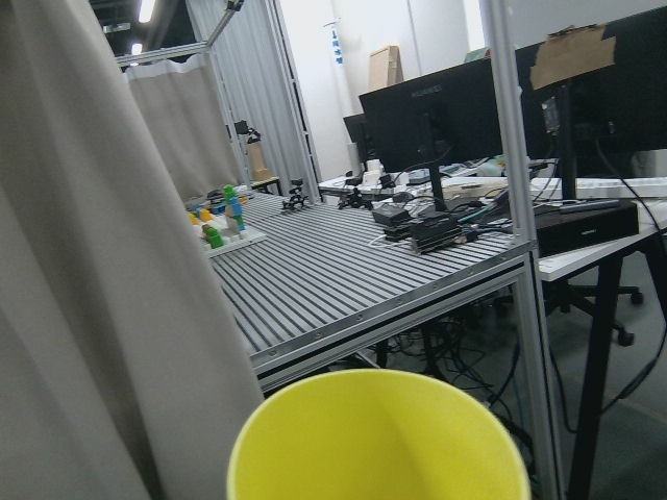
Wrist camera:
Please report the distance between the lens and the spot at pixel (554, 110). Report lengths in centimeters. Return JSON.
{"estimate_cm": 123}
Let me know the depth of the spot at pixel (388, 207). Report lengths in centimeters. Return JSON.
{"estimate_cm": 143}
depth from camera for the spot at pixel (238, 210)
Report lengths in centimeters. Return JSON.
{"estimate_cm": 168}
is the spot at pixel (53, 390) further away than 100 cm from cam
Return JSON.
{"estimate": false}
